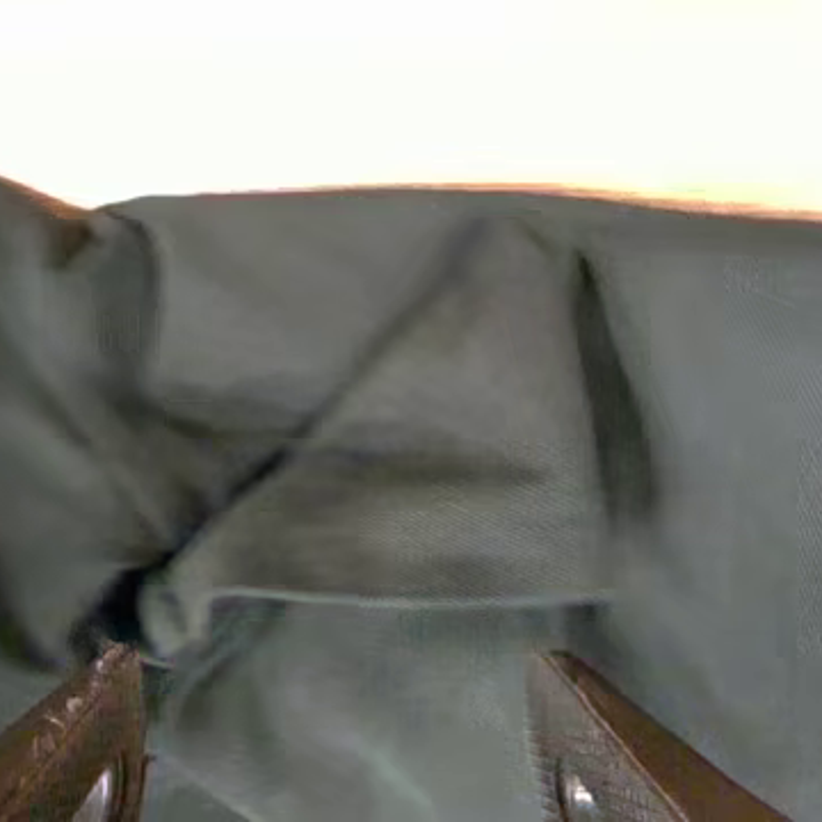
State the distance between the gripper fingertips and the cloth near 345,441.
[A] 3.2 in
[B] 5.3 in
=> A
